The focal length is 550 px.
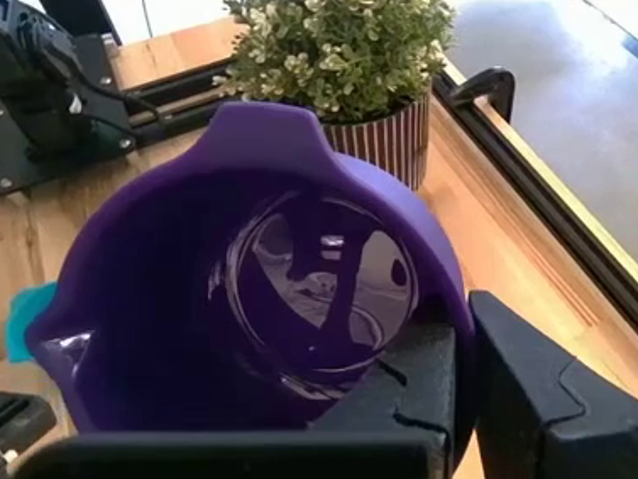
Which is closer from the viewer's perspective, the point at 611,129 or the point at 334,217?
the point at 334,217

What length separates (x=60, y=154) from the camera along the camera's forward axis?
56.6 cm

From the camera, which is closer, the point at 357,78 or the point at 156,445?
the point at 156,445

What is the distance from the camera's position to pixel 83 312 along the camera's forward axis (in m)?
0.12

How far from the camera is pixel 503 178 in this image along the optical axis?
0.51 meters

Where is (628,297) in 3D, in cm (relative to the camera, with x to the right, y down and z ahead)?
(24.7, 4.7, 40.4)

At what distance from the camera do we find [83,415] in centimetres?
11.2

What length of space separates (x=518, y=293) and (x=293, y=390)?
1.121ft

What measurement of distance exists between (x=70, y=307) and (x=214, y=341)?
0.116ft

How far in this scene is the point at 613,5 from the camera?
7.038 feet

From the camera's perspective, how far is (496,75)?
53.9 centimetres

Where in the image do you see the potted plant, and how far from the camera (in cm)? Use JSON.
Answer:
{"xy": [341, 9], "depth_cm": 34.5}

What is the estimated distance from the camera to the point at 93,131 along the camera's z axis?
575 millimetres

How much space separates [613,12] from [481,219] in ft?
7.19

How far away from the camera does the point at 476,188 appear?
505 mm

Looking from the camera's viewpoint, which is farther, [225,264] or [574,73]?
[574,73]

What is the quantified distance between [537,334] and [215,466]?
60 mm

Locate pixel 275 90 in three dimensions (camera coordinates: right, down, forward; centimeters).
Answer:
(-2.8, -10.3, 38.2)
